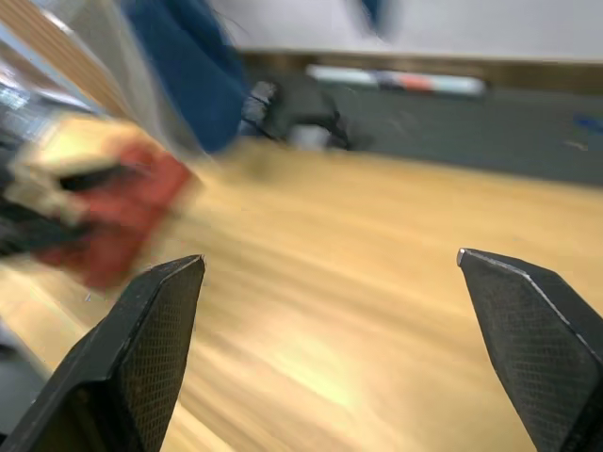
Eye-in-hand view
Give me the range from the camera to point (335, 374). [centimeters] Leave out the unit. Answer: 26.4
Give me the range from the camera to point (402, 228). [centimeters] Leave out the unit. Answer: 29.6
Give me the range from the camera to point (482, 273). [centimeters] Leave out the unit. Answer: 9.2
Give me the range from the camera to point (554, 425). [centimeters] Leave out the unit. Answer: 6.5
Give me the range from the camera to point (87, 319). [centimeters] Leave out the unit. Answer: 40.9
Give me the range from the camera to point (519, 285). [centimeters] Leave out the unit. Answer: 7.6
